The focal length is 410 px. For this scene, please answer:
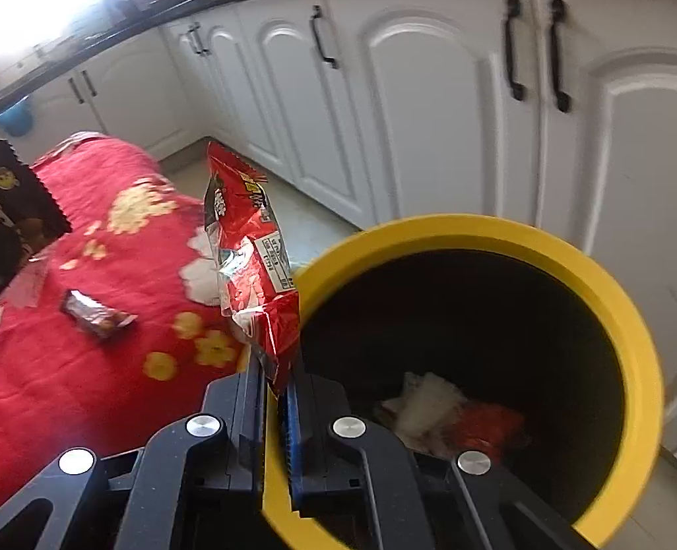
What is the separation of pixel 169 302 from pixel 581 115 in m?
0.445

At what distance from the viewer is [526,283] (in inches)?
11.71

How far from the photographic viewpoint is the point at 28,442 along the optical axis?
0.179 m

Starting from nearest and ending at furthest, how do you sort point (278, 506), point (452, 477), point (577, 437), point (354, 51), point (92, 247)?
point (452, 477)
point (278, 506)
point (577, 437)
point (92, 247)
point (354, 51)

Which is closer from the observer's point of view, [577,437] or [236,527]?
[236,527]

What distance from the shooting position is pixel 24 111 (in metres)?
1.145

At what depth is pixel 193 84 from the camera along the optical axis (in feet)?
4.844

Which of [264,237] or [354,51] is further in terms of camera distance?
[354,51]

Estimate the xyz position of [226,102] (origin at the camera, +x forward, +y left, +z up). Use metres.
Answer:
(1.315, 0.388, 0.618)

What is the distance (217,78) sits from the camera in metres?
1.238

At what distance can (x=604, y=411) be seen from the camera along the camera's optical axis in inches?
8.91

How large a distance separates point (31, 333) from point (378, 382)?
0.329 m

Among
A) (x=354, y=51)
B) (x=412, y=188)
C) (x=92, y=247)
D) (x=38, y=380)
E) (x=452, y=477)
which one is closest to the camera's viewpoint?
(x=452, y=477)

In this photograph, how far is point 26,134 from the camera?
1224 mm

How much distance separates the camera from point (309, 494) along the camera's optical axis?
6.8cm

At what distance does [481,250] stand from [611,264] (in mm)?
276

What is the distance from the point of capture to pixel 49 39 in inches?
56.82

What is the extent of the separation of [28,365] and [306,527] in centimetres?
22.3

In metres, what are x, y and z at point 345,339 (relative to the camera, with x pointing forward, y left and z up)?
(0.327, -0.006, -0.053)

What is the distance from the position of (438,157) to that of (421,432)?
432 mm

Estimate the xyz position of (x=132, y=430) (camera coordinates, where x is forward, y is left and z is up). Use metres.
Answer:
(0.203, 0.117, -0.095)

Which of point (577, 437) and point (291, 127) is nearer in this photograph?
point (577, 437)

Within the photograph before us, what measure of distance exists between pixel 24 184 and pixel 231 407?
0.119 meters
